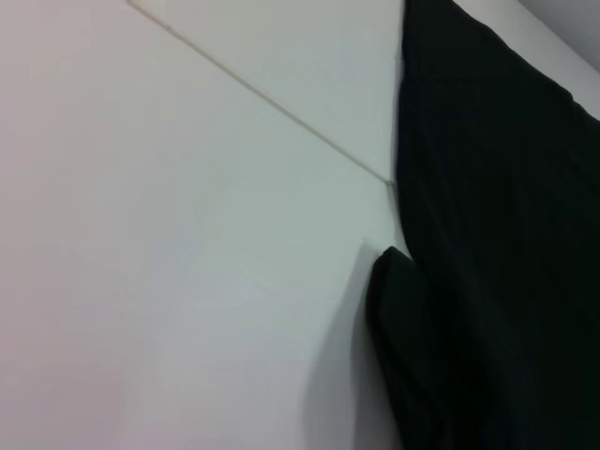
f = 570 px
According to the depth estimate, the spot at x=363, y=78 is 37 cm from the camera.
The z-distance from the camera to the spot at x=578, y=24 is 80 cm.
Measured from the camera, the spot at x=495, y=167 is 40 cm away.
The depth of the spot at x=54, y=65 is 22 cm.
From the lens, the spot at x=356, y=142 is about 32 cm away.
